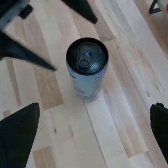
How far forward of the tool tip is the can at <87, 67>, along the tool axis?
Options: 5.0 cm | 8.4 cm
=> 8.4 cm
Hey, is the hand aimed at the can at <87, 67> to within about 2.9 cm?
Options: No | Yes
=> Yes
